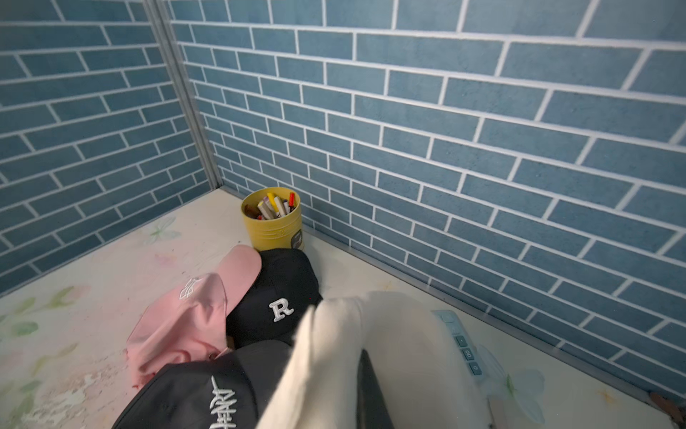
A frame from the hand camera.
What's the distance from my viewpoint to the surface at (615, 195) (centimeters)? Approximately 30.7 cm.
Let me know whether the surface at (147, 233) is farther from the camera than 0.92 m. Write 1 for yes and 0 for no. 0
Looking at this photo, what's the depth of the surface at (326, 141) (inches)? Approximately 20.7 in.
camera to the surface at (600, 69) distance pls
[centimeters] Approximately 26.8 cm.
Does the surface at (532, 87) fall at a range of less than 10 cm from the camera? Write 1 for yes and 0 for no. 0
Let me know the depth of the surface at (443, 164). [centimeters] Approximately 41.4 cm.
